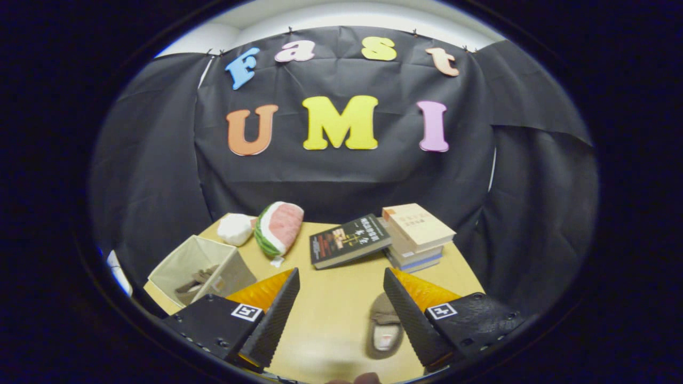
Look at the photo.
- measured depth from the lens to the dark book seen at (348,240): 54.0 cm
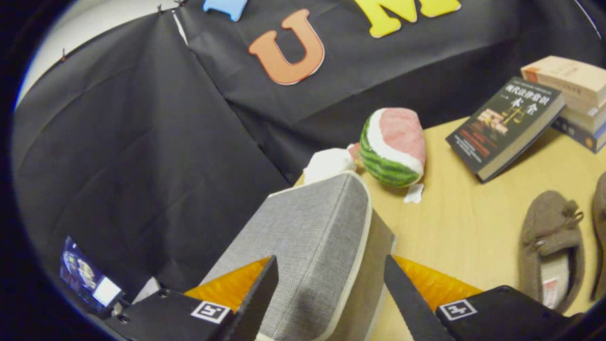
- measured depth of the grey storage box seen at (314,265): 18.7 cm
